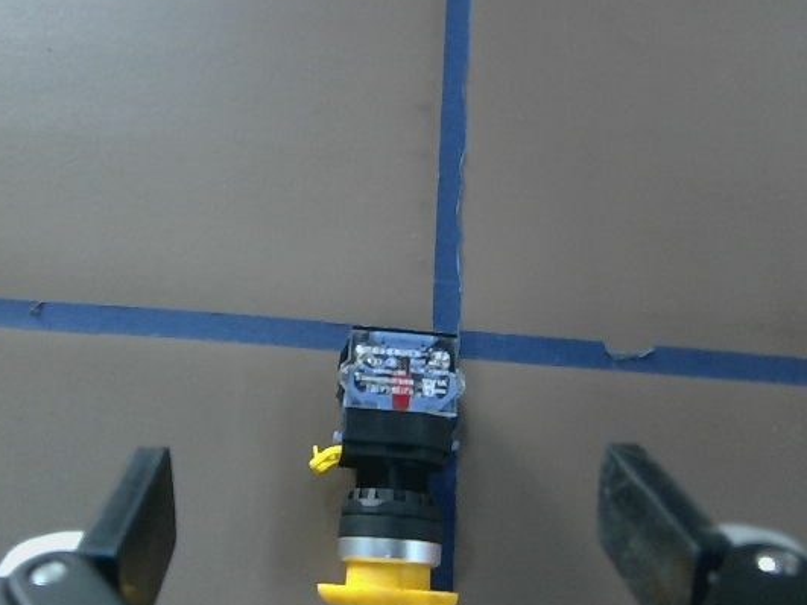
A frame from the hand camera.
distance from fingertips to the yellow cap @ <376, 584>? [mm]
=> 49 millimeters.
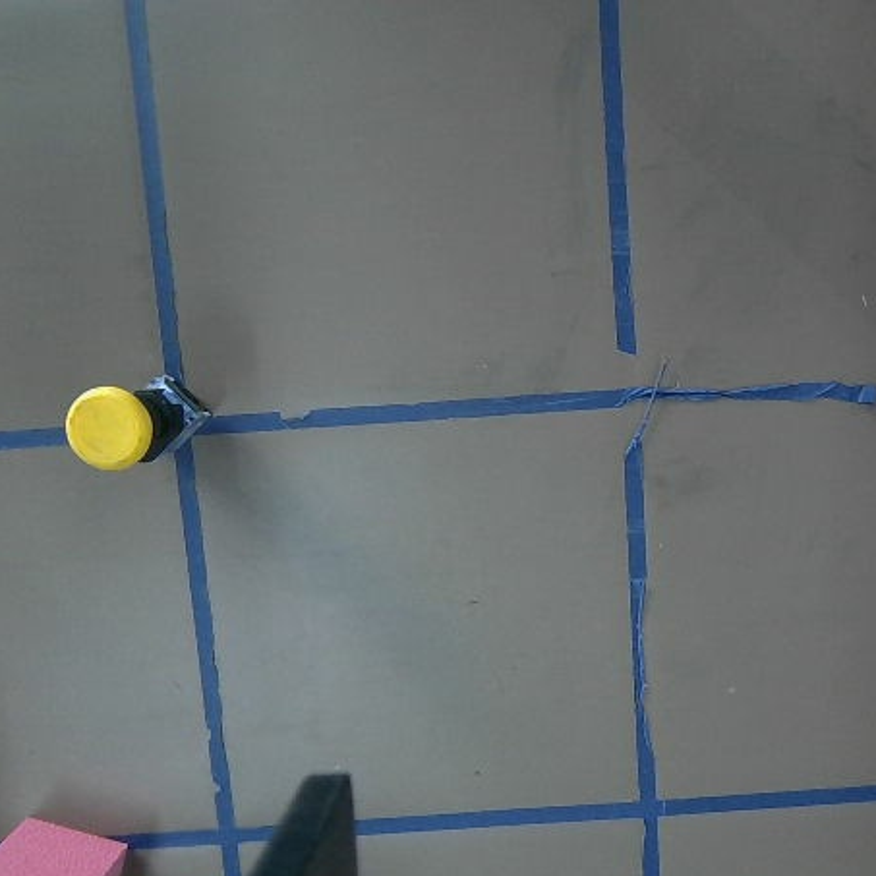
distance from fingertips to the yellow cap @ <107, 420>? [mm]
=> 334 millimeters.
